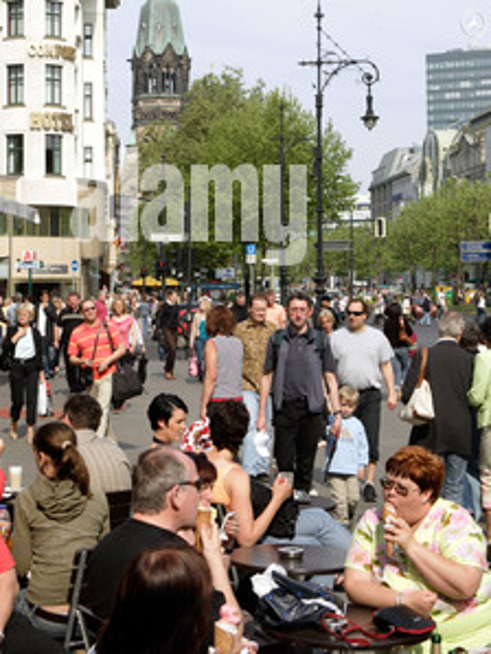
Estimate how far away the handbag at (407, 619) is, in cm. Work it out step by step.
Endpoints: (372, 619), (434, 623)
Real size ≈ 23.7 cm
Size in the image = sqrt((434 - 372)^2 + (623 - 619)^2) = 62 px
Focal length ≈ 1200 px
Depth = focal length * real size / size in the image = 1200 * 23.7 / 62 = 458.7 cm
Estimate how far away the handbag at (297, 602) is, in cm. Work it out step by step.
Endpoints: (251, 578), (341, 623)
Real size ≈ 40.6 cm
Size in the image = sqrt((341 - 251)^2 + (623 - 578)^2) = 101 px
Depth = focal length * real size / size in the image = 1200 * 40.6 / 101 = 482.4 cm
